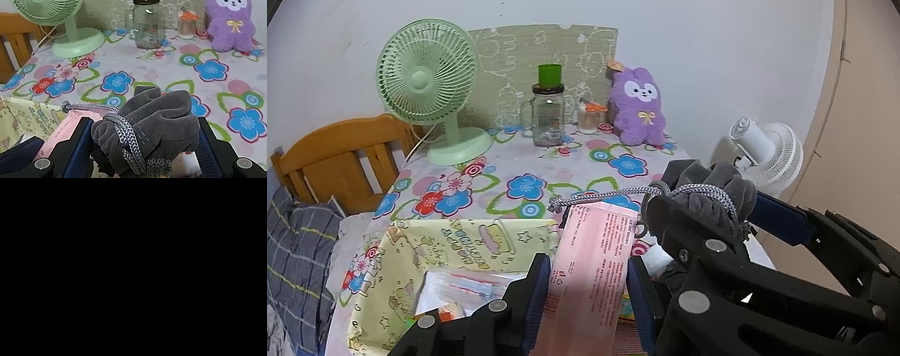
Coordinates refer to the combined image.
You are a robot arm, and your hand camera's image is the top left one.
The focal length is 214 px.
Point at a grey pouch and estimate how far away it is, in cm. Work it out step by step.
Position in the image: (155, 128)
Endpoints: (91, 137), (199, 129)
Apparent size = √((199 - 91)² + (137 - 129)²) = 108 px
Physical size ≈ 5.4 cm
Depth = focal length · physical size / apparent size = 214 · 5.4 / 108 = 10.7 cm
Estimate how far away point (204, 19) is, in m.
0.673
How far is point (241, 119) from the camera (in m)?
0.356
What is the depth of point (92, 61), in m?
0.567
